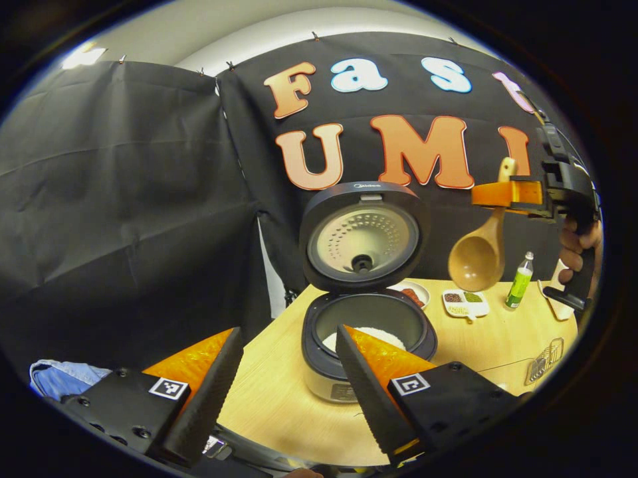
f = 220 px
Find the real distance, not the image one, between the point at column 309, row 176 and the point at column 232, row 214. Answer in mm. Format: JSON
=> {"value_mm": 419}
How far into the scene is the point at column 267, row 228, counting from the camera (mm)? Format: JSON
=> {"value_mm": 1181}
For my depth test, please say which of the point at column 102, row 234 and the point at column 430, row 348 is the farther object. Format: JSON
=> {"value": "point at column 102, row 234"}
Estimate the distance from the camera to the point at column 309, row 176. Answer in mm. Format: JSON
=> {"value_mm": 927}
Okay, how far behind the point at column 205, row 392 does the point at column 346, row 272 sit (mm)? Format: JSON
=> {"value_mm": 382}
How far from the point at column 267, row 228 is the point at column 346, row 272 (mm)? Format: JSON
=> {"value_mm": 835}
